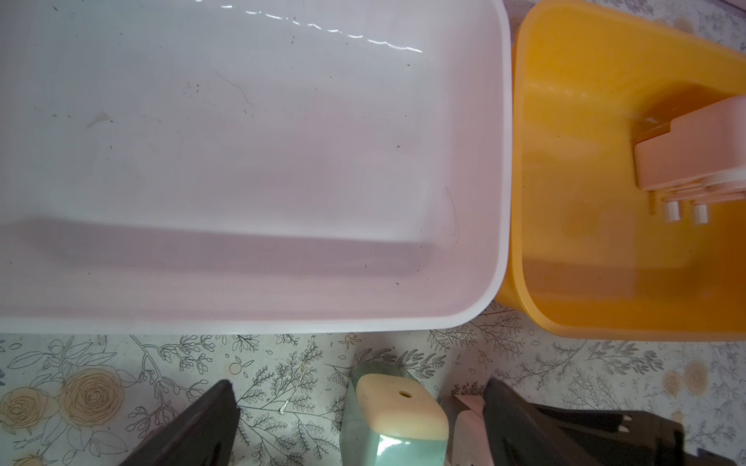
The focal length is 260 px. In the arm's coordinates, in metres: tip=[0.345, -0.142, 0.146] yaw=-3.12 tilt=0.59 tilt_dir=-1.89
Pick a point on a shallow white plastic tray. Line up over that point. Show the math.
Shallow white plastic tray: pixel (255, 159)
Spot straight below the gripper: (329, 318)
Gap right in the picture ≈ -0.063 m
Gap up in the picture ≈ 0.124 m
Picture right, in the arm's axes = (cos(yaw), sin(yaw)) = (cos(-3.12), sin(-3.12)) = (-1.000, -0.022)
Picture up, in the arm's axes = (-sin(yaw), cos(yaw)) = (0.022, -1.000)
Move = gap right × picture right + gap up × picture up = -0.063 × (-1.000, -0.022) + 0.124 × (0.022, -1.000) = (0.066, -0.123) m
Goal = tip + move = (0.345, -0.142) + (0.066, -0.123) = (0.411, -0.265) m
Length of the move = √(0.066² + (-0.123)²) = 0.140 m
Lined up before the move (within 0.02 m)? 0.140 ≥ 0.02, so no
